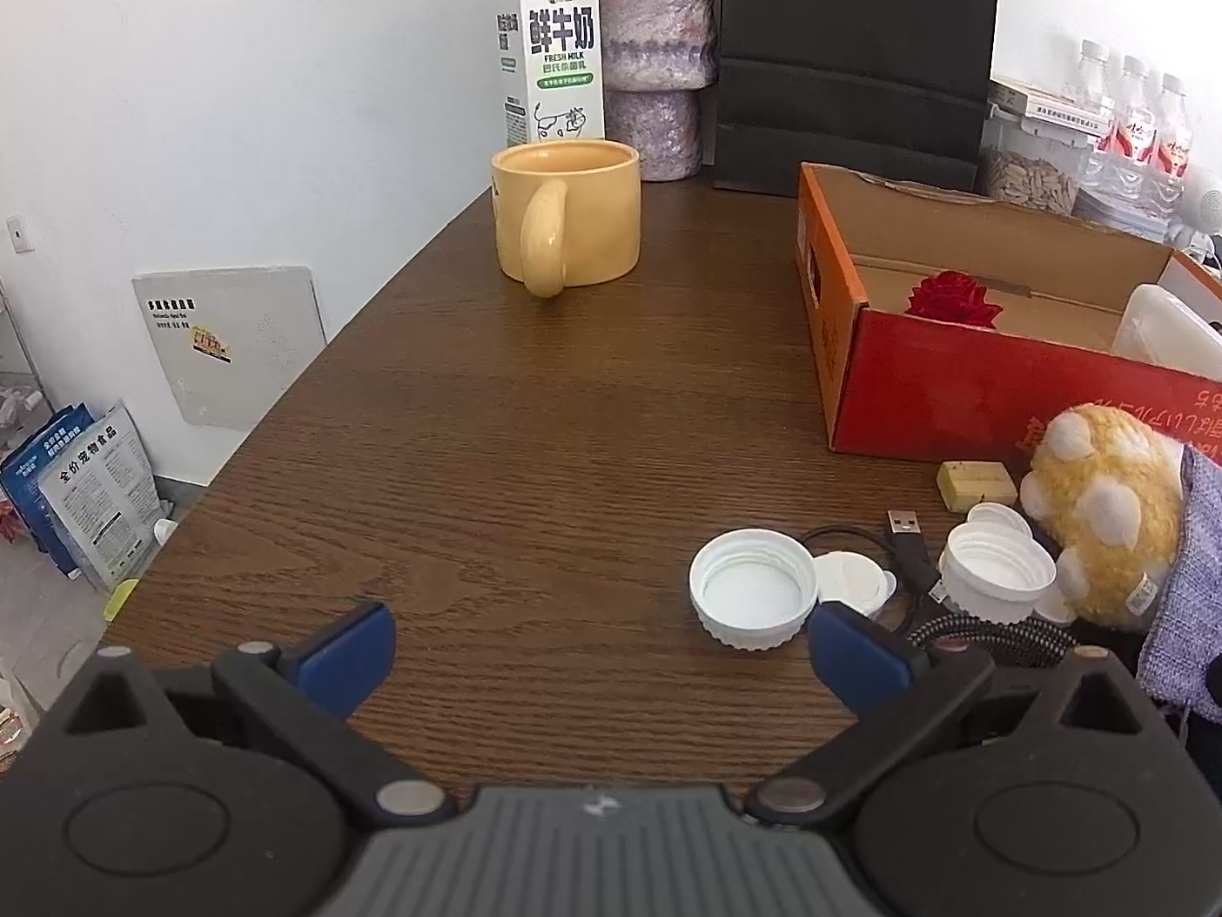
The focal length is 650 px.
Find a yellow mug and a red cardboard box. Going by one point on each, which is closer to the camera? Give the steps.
Yellow mug: at (565, 201), depth ≈ 34.8 cm
Red cardboard box: at (909, 387), depth ≈ 23.9 cm
Compare the depths: 23.9 < 34.8
Closer: red cardboard box
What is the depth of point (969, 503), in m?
0.23
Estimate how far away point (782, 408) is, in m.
0.30
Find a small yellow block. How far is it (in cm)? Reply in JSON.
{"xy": [966, 481], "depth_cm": 23.7}
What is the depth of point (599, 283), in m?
0.40
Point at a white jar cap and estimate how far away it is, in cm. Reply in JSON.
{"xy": [754, 583], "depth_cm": 19.8}
